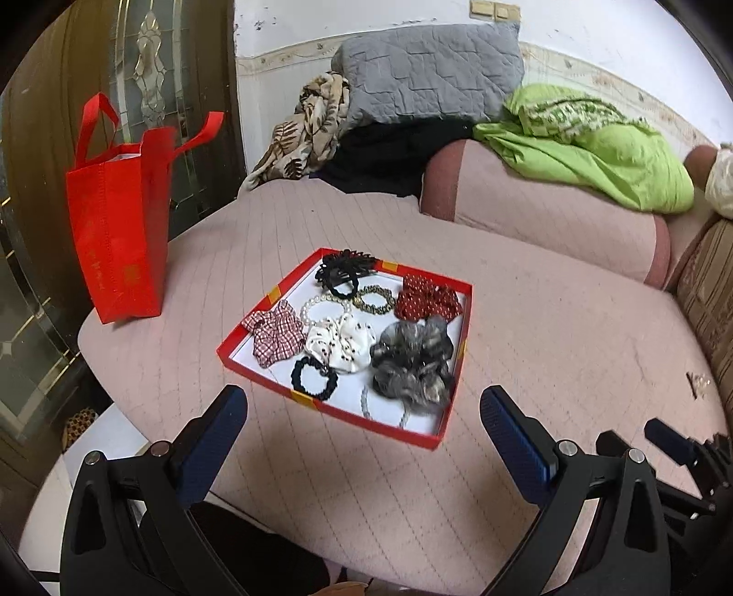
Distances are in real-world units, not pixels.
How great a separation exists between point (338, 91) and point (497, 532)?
105.7 cm

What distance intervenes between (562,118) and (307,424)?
0.84 meters

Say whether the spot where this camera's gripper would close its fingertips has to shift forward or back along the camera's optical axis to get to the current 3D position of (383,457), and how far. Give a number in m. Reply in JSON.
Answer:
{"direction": "forward", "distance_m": 0.109}

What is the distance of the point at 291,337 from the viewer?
317mm

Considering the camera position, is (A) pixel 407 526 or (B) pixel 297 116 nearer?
(A) pixel 407 526

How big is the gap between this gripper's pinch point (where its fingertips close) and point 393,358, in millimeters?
146

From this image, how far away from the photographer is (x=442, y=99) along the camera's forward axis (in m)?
0.63

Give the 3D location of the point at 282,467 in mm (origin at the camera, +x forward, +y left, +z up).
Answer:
(230, 78, -154)

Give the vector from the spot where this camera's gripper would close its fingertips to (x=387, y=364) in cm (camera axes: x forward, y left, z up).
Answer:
(13.4, -2.2, -2.1)

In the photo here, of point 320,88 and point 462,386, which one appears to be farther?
point 320,88

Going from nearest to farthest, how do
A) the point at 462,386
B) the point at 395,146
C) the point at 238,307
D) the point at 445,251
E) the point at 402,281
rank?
1. the point at 462,386
2. the point at 238,307
3. the point at 402,281
4. the point at 445,251
5. the point at 395,146

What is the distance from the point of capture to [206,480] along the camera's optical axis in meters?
0.07

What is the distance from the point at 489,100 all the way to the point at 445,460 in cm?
85.8

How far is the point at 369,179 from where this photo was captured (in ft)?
2.48

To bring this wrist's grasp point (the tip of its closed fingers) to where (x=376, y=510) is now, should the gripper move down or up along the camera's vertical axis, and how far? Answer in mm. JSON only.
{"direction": "down", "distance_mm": 147}

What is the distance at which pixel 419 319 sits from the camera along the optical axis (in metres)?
0.37

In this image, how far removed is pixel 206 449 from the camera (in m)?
0.07

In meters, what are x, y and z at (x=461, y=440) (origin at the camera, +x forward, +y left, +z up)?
(0.252, -0.098, -0.136)

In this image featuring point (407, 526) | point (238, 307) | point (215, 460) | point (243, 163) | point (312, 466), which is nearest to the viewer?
point (215, 460)

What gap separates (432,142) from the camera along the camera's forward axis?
664 millimetres

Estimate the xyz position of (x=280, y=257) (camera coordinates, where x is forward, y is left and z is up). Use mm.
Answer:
(510, 159, 91)

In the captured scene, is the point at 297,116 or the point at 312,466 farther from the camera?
the point at 297,116

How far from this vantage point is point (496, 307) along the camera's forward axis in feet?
1.36

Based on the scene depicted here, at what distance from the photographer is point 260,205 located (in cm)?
71.4

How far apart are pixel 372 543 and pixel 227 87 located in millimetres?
1429

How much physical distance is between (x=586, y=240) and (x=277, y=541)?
0.84 m

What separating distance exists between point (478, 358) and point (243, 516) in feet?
1.07
